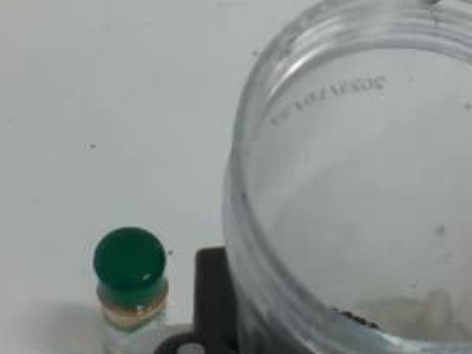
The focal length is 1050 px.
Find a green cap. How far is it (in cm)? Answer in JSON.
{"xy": [129, 257], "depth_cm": 52.4}
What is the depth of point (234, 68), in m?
0.742
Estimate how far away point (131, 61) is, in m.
0.744
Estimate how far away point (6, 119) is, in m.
0.708
